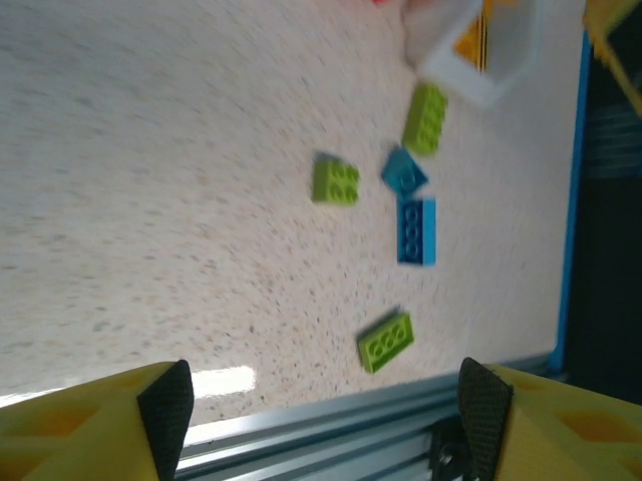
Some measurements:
**Question:** What is the range offset of the surface at (x=422, y=296) behind the surface at (x=84, y=234)?
a. 43.0 cm b. 19.9 cm
**Answer:** b

**Question:** Which one is deeper in the image, the loose legos at pixel (x=416, y=230) or the surface at (x=577, y=150)?
a. the loose legos at pixel (x=416, y=230) b. the surface at (x=577, y=150)
**Answer:** b

**Question:** Who's closer to the camera, the surface at (x=556, y=53) or the surface at (x=193, y=255)?
a. the surface at (x=556, y=53) b. the surface at (x=193, y=255)
**Answer:** b

